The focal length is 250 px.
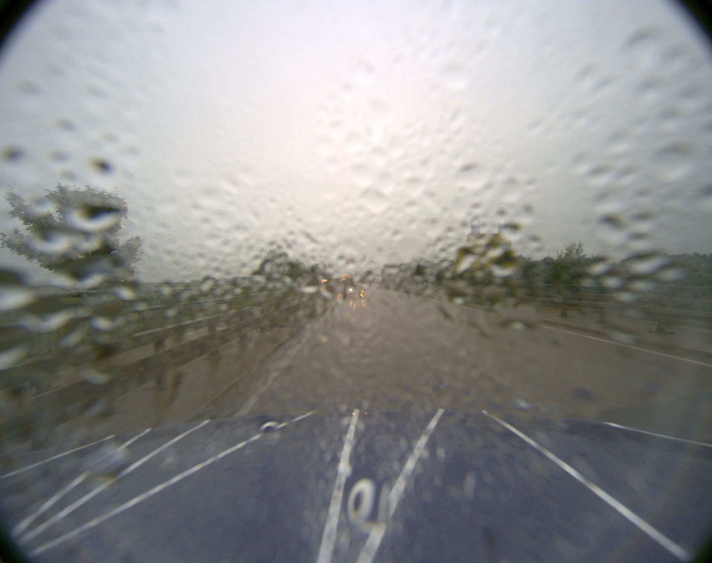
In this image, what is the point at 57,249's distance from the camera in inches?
372

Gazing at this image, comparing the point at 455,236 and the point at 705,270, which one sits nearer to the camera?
the point at 705,270

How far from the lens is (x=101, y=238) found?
10189 millimetres

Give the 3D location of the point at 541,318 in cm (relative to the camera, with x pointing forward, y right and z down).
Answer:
(918, 676, 126)

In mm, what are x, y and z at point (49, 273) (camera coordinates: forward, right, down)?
(9957, -12257, -423)

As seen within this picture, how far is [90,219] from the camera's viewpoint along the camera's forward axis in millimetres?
10852

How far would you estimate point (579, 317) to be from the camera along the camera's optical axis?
7.66 meters

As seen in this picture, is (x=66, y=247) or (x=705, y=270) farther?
(x=705, y=270)

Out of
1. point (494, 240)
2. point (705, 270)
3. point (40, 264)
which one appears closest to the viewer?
point (40, 264)

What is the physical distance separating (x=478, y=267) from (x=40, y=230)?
20936 mm

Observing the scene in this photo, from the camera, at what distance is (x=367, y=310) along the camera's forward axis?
14.6 m

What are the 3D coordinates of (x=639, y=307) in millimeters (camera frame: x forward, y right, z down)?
(6172, 6968, 573)

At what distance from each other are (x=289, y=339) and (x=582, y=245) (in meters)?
21.2

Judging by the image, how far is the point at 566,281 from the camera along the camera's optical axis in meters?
17.7

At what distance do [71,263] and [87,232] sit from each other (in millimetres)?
1291

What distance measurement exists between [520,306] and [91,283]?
707 inches

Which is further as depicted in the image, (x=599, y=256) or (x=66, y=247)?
(x=599, y=256)

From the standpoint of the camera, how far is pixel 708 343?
5.41 m

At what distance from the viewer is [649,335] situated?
613 centimetres

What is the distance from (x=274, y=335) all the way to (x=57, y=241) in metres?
9.51

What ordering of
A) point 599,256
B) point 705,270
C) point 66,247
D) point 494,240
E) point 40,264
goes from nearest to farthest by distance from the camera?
point 66,247
point 40,264
point 705,270
point 494,240
point 599,256

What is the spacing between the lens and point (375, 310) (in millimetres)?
14492

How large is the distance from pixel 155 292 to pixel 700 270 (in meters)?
27.2
